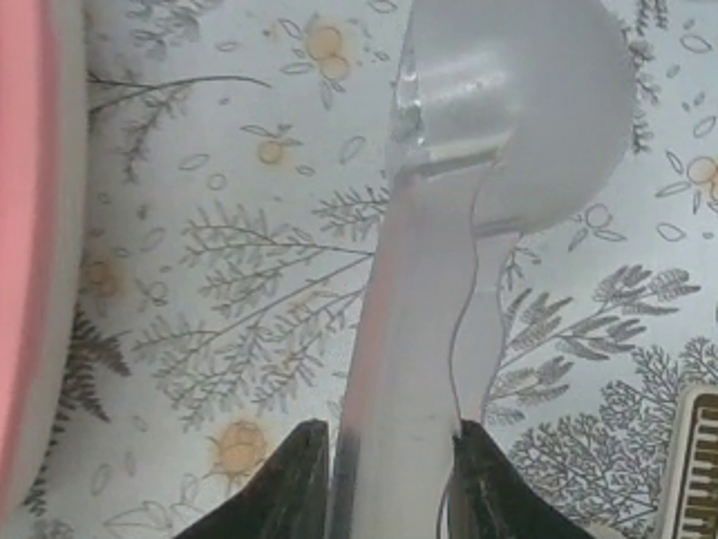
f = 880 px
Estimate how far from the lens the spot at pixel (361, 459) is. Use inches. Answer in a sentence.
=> Measured from the camera, the spot at pixel (361, 459) is 5.5 inches away.
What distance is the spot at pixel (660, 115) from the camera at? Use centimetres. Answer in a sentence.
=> The spot at pixel (660, 115) appears at a camera distance of 29.3 centimetres.
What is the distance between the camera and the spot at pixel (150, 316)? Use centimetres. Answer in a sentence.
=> The spot at pixel (150, 316) has a depth from the camera of 32.4 centimetres.
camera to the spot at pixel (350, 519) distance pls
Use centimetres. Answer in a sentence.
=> The depth of the spot at pixel (350, 519) is 13.4 centimetres.
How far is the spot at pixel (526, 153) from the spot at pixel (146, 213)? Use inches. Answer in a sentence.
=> The distance from the spot at pixel (526, 153) to the spot at pixel (146, 213) is 7.7 inches.
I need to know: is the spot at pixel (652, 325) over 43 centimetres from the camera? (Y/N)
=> N
